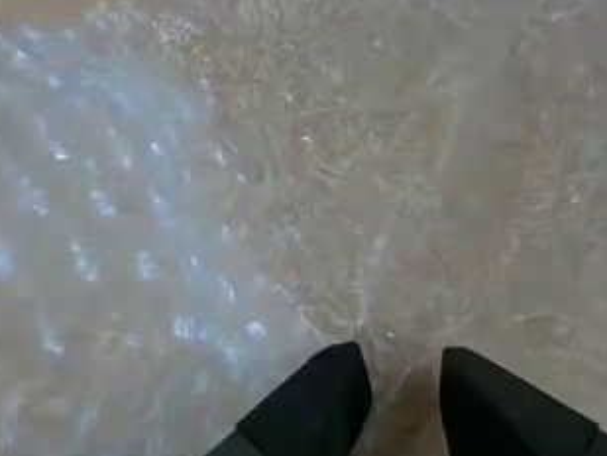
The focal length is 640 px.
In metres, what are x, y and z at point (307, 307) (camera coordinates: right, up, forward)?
(0.001, -0.014, 0.112)

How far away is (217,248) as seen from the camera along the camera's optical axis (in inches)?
4.45

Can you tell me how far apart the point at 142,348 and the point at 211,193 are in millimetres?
30

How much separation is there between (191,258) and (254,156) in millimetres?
23

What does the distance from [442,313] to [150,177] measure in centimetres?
5.9

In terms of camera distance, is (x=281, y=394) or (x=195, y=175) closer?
(x=281, y=394)

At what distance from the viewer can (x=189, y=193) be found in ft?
0.38

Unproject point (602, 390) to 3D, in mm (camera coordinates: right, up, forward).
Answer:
(58, -31, 118)

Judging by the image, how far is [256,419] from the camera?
2.96 inches

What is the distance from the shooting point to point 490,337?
11.7 cm

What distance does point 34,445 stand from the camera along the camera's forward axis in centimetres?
9.7

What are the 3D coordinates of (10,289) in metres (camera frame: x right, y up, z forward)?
(-0.047, -0.010, 0.104)

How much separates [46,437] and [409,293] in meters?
0.07

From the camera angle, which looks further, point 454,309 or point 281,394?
point 454,309

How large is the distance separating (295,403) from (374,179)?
0.06 meters

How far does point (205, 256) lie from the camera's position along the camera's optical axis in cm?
11.2

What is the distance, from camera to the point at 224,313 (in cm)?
10.9

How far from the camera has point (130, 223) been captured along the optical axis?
0.366ft

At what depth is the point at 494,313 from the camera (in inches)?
4.67
